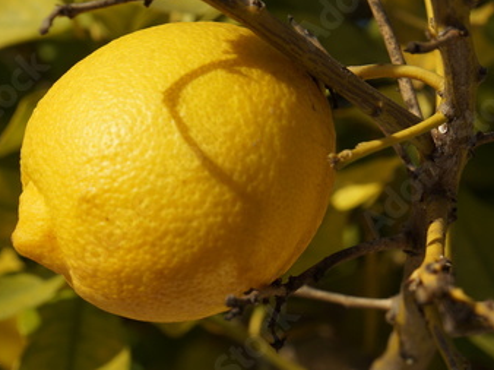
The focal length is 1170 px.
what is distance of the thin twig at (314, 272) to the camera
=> 28 cm.
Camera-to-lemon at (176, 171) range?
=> 28 cm.
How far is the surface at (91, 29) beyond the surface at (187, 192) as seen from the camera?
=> 16 cm.
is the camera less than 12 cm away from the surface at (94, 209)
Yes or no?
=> No.
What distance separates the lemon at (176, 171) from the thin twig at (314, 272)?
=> 4 cm.
